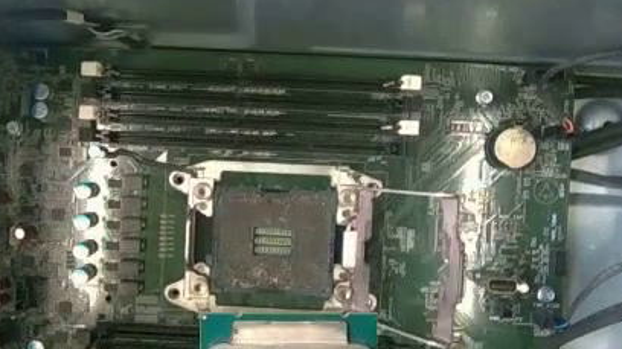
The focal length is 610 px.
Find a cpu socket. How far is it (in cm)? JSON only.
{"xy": [276, 230], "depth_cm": 29.4}
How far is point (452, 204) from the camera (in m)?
0.237
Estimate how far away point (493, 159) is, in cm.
29.4
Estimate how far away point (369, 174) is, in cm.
29.6
